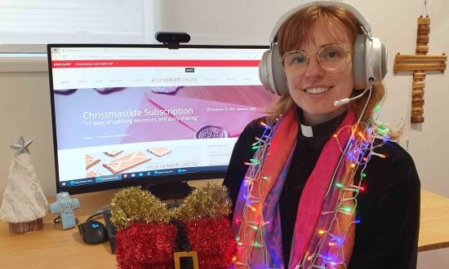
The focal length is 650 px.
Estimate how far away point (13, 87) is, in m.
1.661
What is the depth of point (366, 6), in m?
1.967
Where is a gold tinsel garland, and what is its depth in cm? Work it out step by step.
Position in the image: (159, 210)
Edges: (110, 210), (230, 201)
Apparent span = √((230 − 110)² + (210 − 201)²) = 120 px
True span ≈ 21.3 cm
Depth = focal length × true span / apparent span = 650 × 21.3 / 120 = 115.4 cm
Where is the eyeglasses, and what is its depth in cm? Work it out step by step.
Position in the image: (323, 56)
Edges: (282, 63), (352, 52)
Apparent span = √((352 − 282)² + (63 − 52)²) = 71 px
True span ≈ 13.7 cm
Depth = focal length × true span / apparent span = 650 × 13.7 / 71 = 125.4 cm
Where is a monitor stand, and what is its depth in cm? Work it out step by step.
Position in the image: (169, 190)
Edges: (142, 188), (191, 190)
Apparent span = √((191 − 142)² + (190 − 188)²) = 49 px
True span ≈ 12.4 cm
Depth = focal length × true span / apparent span = 650 × 12.4 / 49 = 164.5 cm
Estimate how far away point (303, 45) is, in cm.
127.3
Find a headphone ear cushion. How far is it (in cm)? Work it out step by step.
Position in the image: (360, 62)
Edges: (359, 89), (360, 33)
Apparent span = √((360 − 359)² + (89 − 33)²) = 56 px
True span ≈ 10.5 cm
Depth = focal length × true span / apparent span = 650 × 10.5 / 56 = 121.9 cm
